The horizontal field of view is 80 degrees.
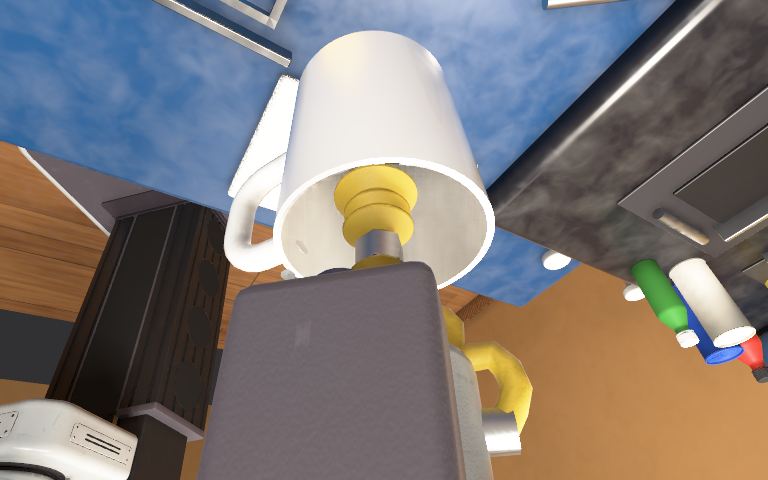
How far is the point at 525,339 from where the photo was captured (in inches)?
82.55

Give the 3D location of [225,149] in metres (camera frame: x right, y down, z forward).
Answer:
(-0.181, -0.103, 0.520)

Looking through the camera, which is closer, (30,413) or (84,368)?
(30,413)

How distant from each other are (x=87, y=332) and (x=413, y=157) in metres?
1.286

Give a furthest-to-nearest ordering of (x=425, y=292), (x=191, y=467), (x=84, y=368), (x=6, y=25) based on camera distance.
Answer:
(x=191, y=467), (x=84, y=368), (x=6, y=25), (x=425, y=292)

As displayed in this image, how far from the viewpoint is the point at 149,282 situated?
1.205 m

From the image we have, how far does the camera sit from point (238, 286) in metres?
2.163

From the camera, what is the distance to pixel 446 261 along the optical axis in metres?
0.178

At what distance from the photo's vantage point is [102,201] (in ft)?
4.527

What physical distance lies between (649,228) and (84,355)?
1222mm

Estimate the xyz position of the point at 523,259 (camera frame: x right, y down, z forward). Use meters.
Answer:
(0.225, 0.032, 0.735)

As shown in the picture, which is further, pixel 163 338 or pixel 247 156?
pixel 163 338

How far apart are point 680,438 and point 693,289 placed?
1.041 m

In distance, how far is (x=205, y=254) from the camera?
4.342 feet

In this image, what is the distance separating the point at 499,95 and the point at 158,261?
3.542 ft

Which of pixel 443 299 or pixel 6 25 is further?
pixel 443 299

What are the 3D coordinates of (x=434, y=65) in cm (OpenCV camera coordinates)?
(2.0, -6.9, 18.1)

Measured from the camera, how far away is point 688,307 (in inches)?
29.54

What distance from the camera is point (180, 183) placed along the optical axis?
1.801ft

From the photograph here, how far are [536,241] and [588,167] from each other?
13.9cm

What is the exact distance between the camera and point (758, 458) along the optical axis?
1274mm

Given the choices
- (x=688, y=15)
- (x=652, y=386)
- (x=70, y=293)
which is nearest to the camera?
(x=688, y=15)

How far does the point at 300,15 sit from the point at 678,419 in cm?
167.0
